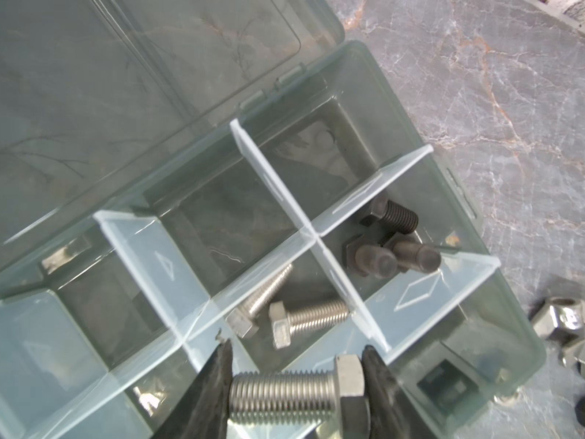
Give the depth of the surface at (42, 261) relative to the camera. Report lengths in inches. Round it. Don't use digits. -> Five inches.
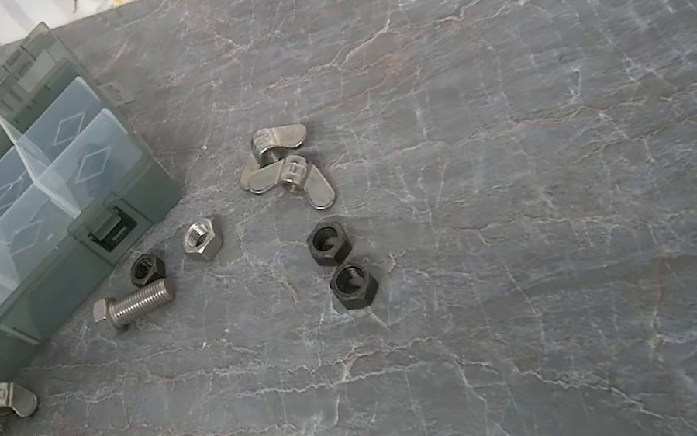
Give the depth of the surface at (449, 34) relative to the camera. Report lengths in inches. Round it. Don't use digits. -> Fourteen inches.
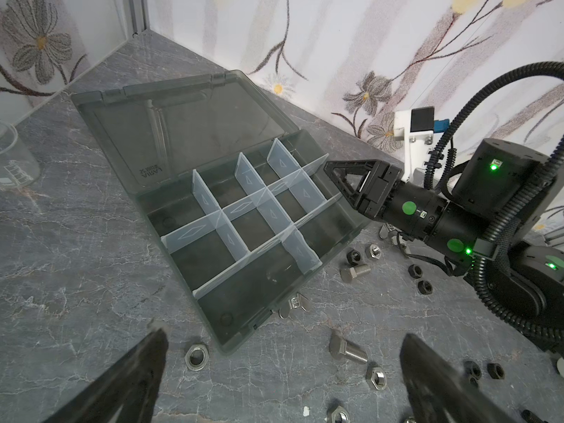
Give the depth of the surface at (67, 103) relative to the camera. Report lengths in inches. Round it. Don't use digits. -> Fourteen inches.
